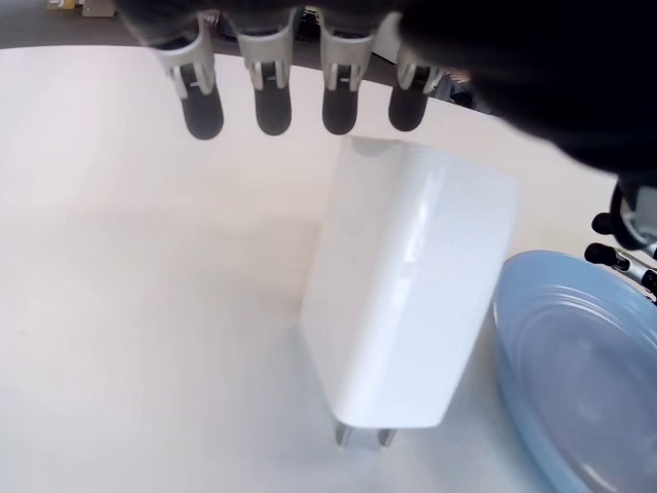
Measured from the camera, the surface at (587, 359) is 17.1 cm away.
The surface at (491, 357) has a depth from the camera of 15.5 cm.
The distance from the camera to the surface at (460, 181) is 7.7 cm.
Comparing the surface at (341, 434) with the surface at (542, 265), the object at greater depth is the surface at (542, 265).
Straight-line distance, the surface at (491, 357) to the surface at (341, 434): 7.5 cm.
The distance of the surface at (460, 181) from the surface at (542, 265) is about 15.3 cm.
